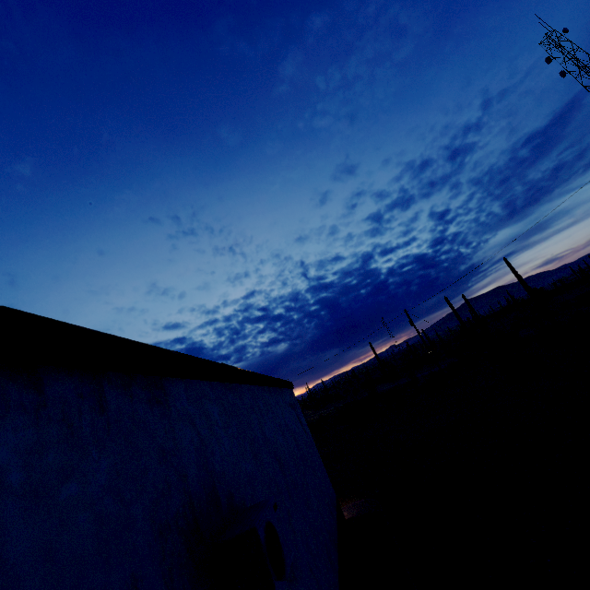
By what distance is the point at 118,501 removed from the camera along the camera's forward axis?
1763mm

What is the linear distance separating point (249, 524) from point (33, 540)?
171 cm

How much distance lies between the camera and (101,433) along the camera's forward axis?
1.86 meters

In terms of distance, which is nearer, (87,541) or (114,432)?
(87,541)

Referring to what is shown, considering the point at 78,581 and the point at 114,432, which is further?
the point at 114,432

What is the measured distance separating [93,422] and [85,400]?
147 millimetres

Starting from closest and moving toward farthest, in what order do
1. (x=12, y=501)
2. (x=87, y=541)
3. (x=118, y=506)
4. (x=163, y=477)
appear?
1. (x=12, y=501)
2. (x=87, y=541)
3. (x=118, y=506)
4. (x=163, y=477)

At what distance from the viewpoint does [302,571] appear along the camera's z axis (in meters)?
4.18

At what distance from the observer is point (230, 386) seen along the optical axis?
4676 mm

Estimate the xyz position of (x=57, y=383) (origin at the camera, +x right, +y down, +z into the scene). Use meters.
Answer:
(-1.38, 0.51, 1.72)

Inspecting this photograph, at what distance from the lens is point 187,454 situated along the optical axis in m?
2.68

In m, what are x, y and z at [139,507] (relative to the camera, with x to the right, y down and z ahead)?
(-1.00, 1.36, 1.89)

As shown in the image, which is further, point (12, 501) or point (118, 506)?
point (118, 506)

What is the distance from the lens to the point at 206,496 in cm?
268

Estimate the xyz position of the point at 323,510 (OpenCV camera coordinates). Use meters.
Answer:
(0.70, 5.36, 7.34)

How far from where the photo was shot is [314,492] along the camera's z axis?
730 cm

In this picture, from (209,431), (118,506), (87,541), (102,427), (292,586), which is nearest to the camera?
(87,541)

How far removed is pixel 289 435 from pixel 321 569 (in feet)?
8.65

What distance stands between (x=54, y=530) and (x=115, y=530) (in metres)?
0.39

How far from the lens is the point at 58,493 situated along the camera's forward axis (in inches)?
57.1

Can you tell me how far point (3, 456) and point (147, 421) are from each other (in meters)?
1.10

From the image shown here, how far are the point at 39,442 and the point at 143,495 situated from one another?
82 centimetres

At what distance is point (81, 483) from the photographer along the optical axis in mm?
1588
